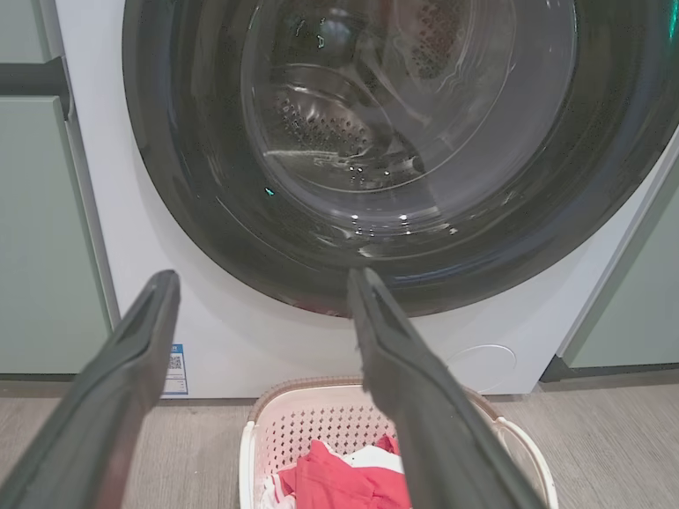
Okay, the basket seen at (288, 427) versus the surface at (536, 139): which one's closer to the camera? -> surface at (536, 139)
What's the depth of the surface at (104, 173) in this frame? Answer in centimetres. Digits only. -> 40.3
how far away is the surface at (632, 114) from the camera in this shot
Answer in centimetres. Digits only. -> 41.6
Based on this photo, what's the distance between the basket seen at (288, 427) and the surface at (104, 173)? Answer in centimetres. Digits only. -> 37.6
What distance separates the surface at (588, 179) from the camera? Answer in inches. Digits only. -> 17.8
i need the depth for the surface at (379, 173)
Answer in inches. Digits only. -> 18.9
